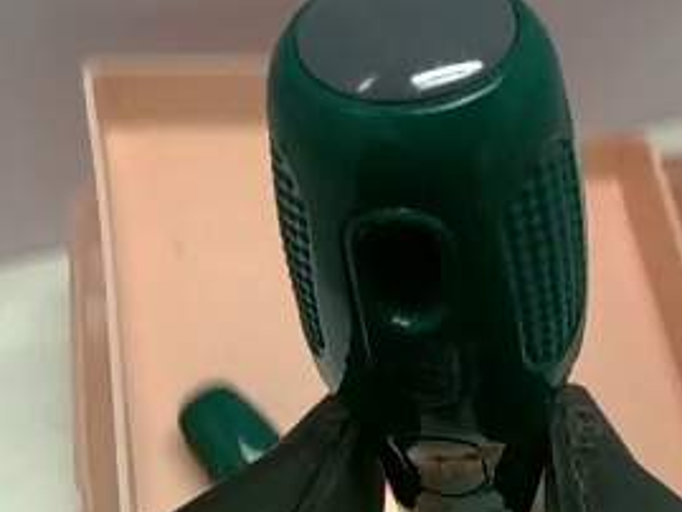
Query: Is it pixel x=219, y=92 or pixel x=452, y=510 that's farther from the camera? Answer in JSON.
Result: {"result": "pixel x=219, y=92"}
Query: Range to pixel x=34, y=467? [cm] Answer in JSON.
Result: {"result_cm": 57.8}
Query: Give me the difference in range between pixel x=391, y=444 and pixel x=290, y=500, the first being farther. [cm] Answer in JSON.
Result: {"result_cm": 3.0}
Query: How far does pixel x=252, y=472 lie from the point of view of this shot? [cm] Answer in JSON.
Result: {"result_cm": 10.7}
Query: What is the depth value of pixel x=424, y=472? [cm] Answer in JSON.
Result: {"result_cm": 13.0}
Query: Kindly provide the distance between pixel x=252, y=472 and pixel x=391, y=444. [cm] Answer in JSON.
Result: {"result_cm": 2.5}
